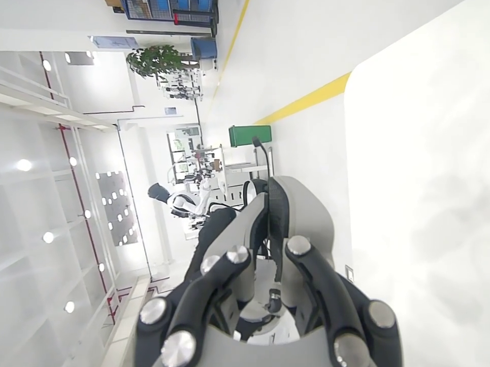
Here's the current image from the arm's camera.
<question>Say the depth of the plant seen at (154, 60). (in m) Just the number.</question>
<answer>4.834</answer>
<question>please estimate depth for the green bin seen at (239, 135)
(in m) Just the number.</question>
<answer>2.571</answer>
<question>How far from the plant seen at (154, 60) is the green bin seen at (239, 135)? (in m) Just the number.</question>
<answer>3.776</answer>
